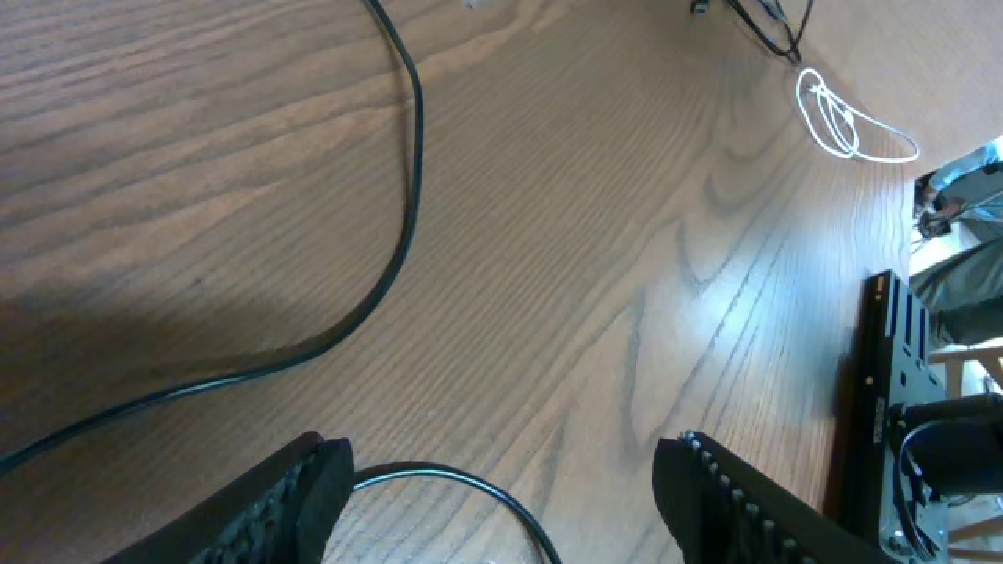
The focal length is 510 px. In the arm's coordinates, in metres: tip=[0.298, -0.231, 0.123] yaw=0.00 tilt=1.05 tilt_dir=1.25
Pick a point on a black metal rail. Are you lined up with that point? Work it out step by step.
Black metal rail: at (890, 390)
Going straight down, the gripper lands at: (338, 513)
Error right in the picture ≈ 0.390 m
Error up in the picture ≈ 0.099 m
Picture right, in the arm's axes = (cos(yaw), sin(yaw)) = (cos(0.00), sin(0.00)) = (1.000, 0.000)
Picture up, in the arm's axes = (-sin(yaw), cos(yaw)) = (0.000, 1.000)
Move = error right * picture right + error up * picture up = 0.390 * (1.000, 0.000) + 0.099 * (0.000, 1.000) = (0.390, 0.099) m
Target = tip + move = (0.298, -0.231) + (0.390, 0.099) = (0.688, -0.132) m
Distance to move = sqrt(0.390^2 + 0.099^2) = 0.402 m
Lined up (within 0.02 m)? 0.402 >= 0.02, so no
